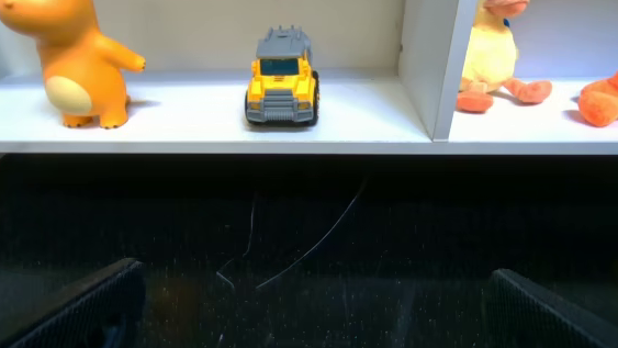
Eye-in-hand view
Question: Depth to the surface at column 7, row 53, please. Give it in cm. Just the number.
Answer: 46.9

